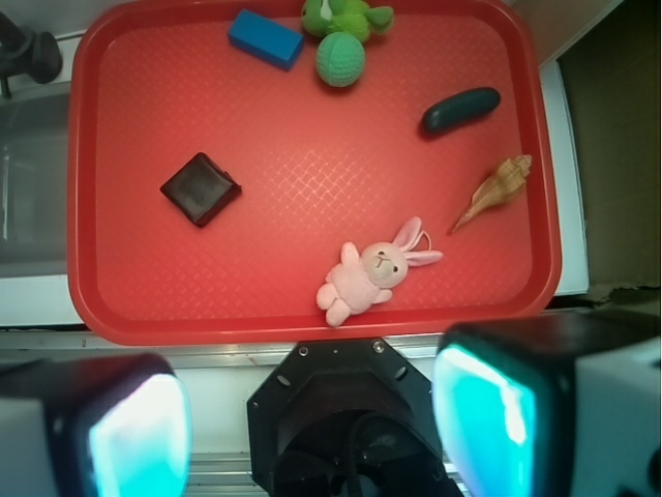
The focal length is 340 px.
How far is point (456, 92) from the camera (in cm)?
29.1
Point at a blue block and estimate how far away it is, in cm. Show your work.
Location: (266, 38)
Edges: (257, 57), (274, 21)
Apparent size = √((274 − 257)² + (57 − 21)²) = 40 px
Physical size ≈ 3.5 cm
Depth = focal length × physical size ÷ apparent size = 340 × 3.5 ÷ 40 = 29.8 cm
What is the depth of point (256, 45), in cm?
28.0
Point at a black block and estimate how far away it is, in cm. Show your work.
Location: (200, 187)
Edges: (180, 169), (221, 209)
Apparent size = √((221 − 180)² + (209 − 169)²) = 57 px
Physical size ≈ 4.3 cm
Depth = focal length × physical size ÷ apparent size = 340 × 4.3 ÷ 57 = 25.6 cm
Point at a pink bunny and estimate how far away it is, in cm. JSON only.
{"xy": [370, 273], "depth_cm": 24.9}
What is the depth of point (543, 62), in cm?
27.4
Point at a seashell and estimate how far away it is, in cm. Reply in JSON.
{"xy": [494, 189], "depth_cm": 26.2}
